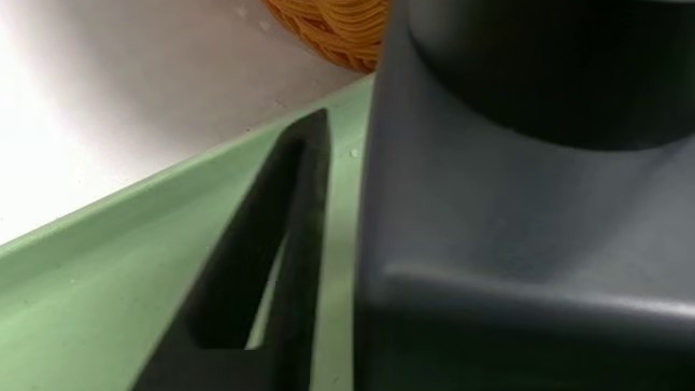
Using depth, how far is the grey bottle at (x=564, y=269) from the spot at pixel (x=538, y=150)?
approx 1.2 cm
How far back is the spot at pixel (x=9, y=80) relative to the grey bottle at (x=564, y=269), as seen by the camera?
My estimate is 15.4 cm.
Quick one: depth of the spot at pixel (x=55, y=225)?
Roughly 16.9 cm from the viewpoint.
